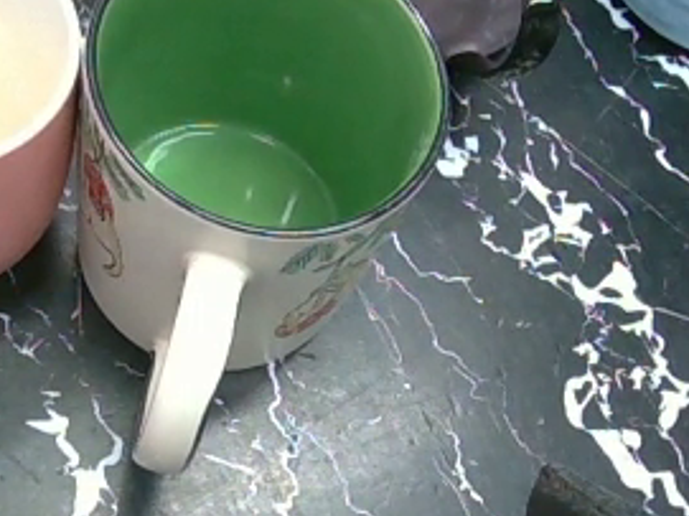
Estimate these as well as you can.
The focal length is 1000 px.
Verify: pixel x=303, y=275 has smaller depth from the camera than pixel x=474, y=321.
1) Yes 2) No
Answer: 1
So how far away from us is pixel x=237, y=67 in this picture?
1) 93.3 inches 2) 26.0 inches 3) 13.7 inches 4) 49.3 inches
Answer: 3
camera to pixel x=497, y=224 distance pls
1) 10.4 inches 2) 24.9 inches 3) 16.1 inches 4) 6.7 inches
Answer: 3
